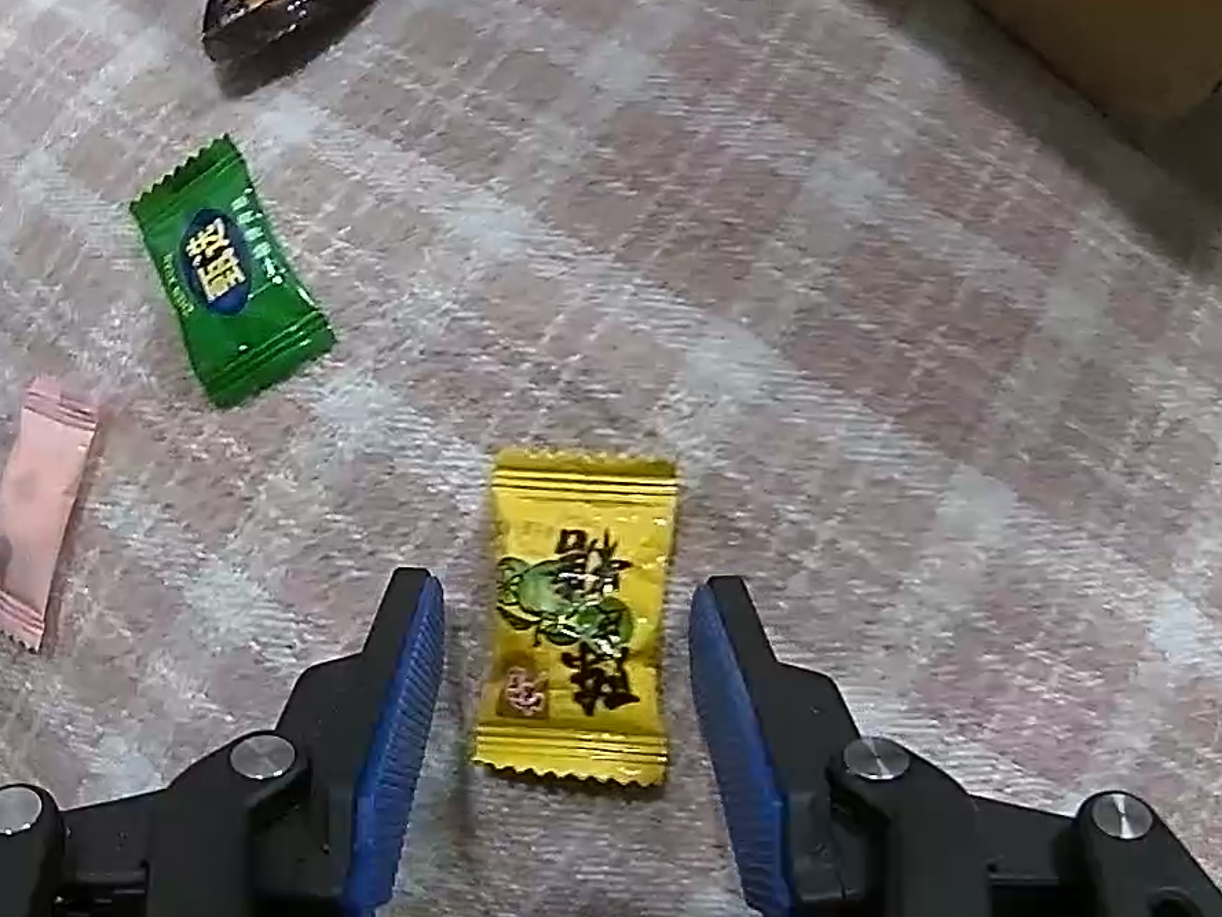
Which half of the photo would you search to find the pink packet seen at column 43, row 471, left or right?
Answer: left
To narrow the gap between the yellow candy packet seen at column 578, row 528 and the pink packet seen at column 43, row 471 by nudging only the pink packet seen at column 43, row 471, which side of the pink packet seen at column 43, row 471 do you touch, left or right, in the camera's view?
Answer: left
